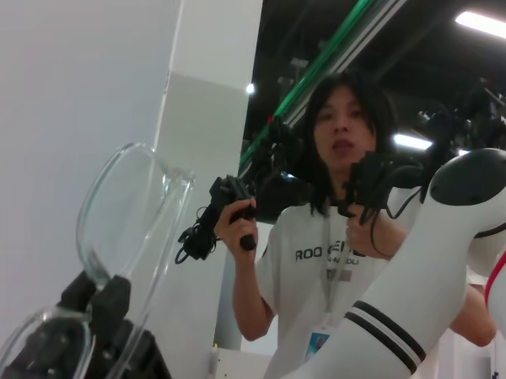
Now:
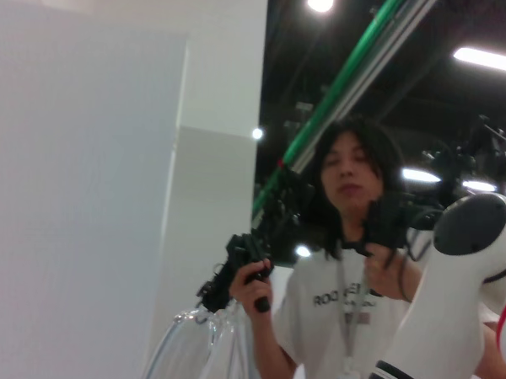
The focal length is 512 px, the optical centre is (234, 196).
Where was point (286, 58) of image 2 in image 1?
[284, 10]
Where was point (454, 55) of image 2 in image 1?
[456, 19]
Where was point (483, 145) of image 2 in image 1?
[480, 108]
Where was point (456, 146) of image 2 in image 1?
[454, 108]
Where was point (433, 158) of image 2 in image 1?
[429, 119]
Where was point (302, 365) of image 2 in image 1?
[277, 316]
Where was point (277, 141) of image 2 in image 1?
[269, 99]
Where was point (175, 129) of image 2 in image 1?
[168, 71]
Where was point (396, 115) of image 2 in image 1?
[392, 78]
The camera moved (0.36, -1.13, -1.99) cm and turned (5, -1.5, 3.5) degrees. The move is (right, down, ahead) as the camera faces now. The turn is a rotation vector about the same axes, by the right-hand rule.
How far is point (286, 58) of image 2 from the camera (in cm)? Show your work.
Same point in image 1: (284, 10)
Lens distortion: small
With the camera's turn undone = (284, 10) rotated by (-5, 1.5, -3.5) degrees = (286, 56)
Disparity in y = 56 − 58 = -2 px, too small to triangulate
Estimated depth ≈ 450.4 cm
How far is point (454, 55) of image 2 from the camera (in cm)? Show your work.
Same point in image 1: (456, 19)
Lens distortion: small
With the camera's turn undone = (456, 19) rotated by (-5, 1.5, -3.5) degrees = (456, 53)
Disparity in x = 456 − 454 = 2 px, too small to triangulate
Estimated depth ≈ 369.9 cm
